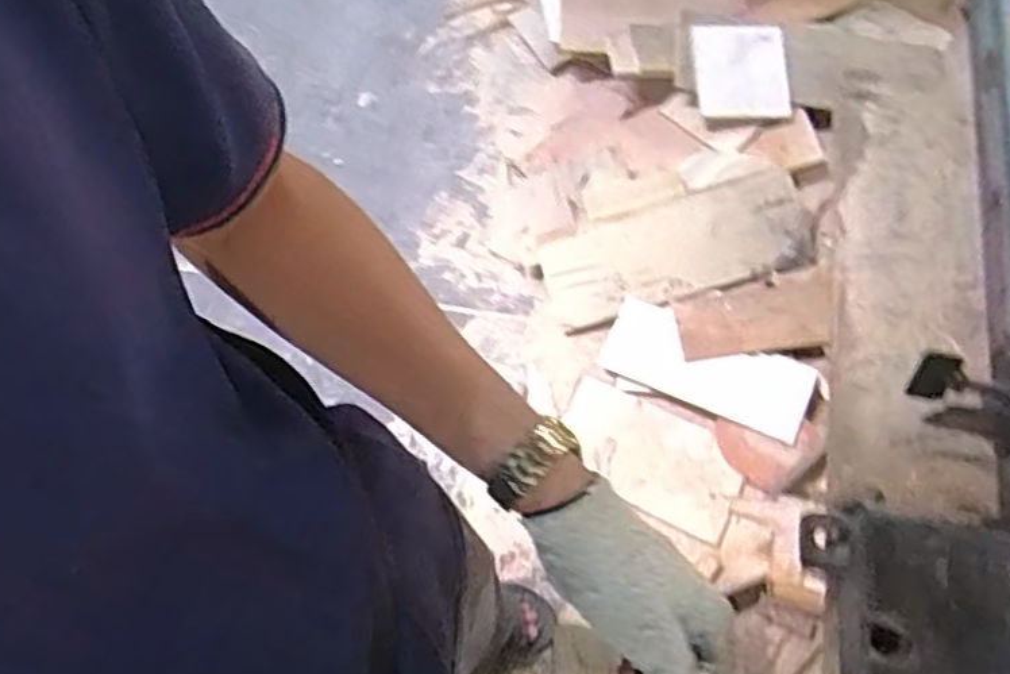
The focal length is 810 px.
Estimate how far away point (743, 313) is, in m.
1.429
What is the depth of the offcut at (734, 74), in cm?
158.6
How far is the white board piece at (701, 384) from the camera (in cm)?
140.5
